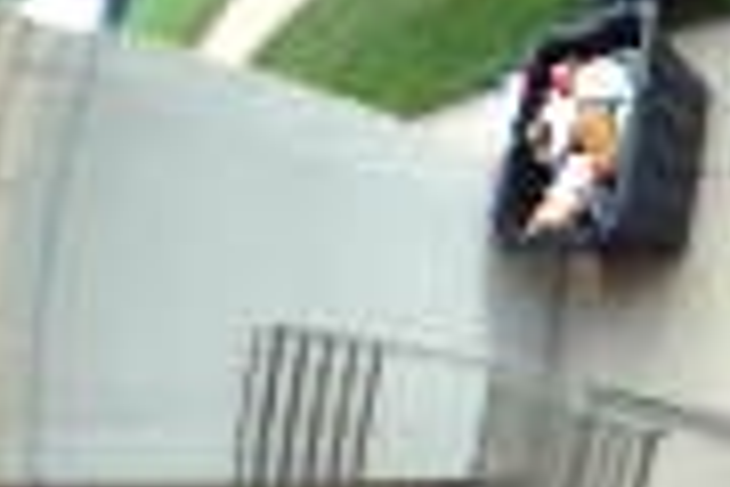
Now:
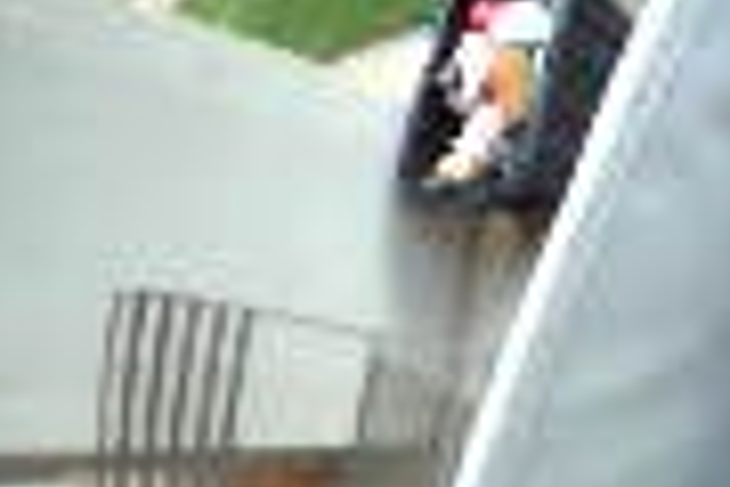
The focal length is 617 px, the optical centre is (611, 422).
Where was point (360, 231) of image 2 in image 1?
[465, 277]
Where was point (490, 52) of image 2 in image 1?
[573, 109]
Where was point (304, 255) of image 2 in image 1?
[415, 299]
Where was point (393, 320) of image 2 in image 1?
[503, 360]
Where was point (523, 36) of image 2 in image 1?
[602, 93]
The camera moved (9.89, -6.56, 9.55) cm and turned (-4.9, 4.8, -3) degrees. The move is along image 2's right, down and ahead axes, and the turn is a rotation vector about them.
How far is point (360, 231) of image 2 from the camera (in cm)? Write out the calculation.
In image 1: (465, 277)
Lens distortion: too large to triangulate
Depth ≈ 123.2 cm
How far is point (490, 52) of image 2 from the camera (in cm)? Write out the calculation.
In image 1: (573, 109)
Lens distortion: too large to triangulate
Depth ≈ 108.9 cm
